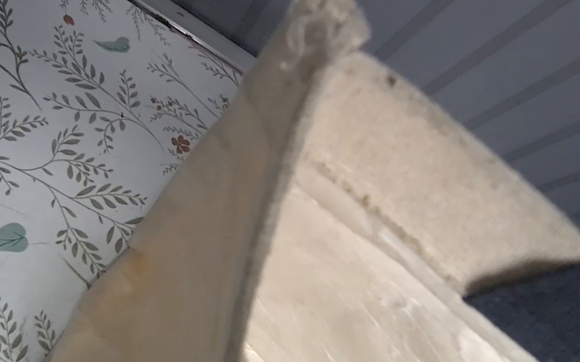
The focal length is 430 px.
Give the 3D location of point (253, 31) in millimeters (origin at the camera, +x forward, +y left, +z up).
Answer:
(413, 38, 131)

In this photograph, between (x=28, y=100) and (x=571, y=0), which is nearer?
(x=28, y=100)

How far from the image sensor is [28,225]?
257 millimetres

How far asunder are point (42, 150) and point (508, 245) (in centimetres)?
28.3

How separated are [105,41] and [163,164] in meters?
0.106

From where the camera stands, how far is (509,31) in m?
0.361

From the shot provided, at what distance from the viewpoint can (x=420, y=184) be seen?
0.096m

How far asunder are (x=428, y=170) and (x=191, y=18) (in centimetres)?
36.3

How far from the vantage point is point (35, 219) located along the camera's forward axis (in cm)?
26.1

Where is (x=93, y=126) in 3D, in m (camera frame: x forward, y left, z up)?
(0.303, 0.147, 0.038)

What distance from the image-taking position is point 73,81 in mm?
306

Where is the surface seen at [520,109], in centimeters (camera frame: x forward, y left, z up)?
(41.5, -19.4, 5.7)

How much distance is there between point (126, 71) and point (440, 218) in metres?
0.296

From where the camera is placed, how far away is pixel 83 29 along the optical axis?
0.324m

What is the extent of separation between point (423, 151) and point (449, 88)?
34.9 cm

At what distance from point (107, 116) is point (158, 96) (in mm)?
46

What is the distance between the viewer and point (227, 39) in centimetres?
42.5

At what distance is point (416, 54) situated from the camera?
39.4cm

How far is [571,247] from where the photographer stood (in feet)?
0.330
